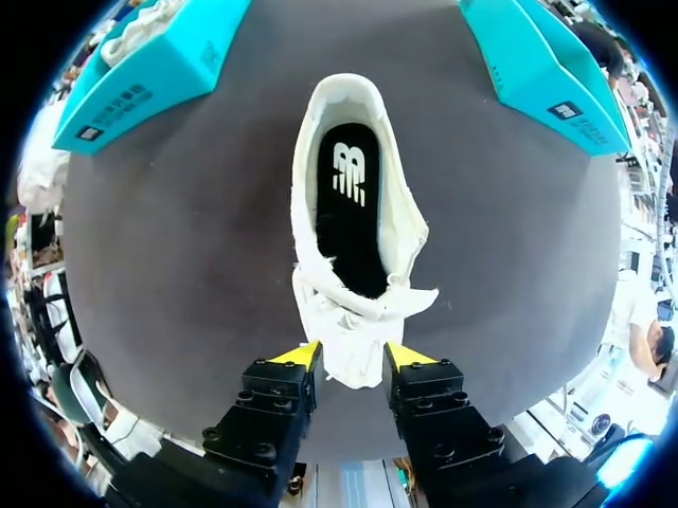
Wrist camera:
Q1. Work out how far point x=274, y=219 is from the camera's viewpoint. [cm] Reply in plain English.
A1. The estimated depth of point x=274, y=219 from the camera is 22.8 centimetres.

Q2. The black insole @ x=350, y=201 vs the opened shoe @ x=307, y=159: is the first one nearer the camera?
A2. No.

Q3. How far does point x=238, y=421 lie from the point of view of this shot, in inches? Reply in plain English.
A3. Measured from the camera, point x=238, y=421 is 2.1 inches away.

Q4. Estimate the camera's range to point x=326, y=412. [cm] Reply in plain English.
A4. Relative to the camera, point x=326, y=412 sits at a depth of 27.6 centimetres.

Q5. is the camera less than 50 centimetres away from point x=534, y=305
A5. Yes.

